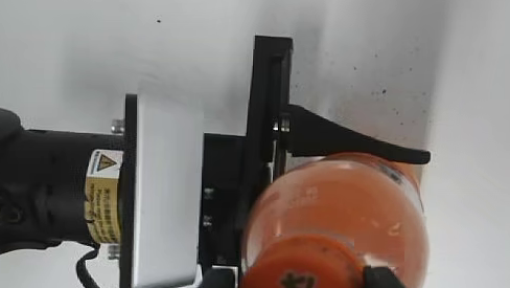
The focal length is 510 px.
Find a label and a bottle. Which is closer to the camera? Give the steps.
Label: at (100, 206), depth ≈ 22.8 cm
Bottle: at (342, 214), depth ≈ 14.2 cm
Comparison: 14.2 < 22.8
Answer: bottle
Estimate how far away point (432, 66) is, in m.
0.326
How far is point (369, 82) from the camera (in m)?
0.336
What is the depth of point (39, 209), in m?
0.231
